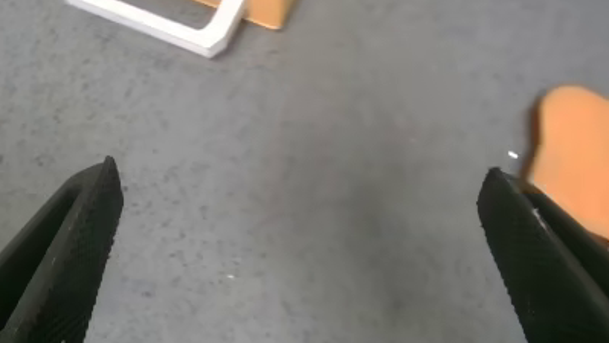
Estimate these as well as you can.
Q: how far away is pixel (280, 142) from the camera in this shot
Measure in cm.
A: 40.7 centimeters
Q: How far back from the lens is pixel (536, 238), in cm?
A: 10.4 centimeters
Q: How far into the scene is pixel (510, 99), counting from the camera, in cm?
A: 43.0 centimeters
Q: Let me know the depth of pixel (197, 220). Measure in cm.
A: 38.3 centimeters
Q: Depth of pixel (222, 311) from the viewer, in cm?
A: 36.2 centimeters
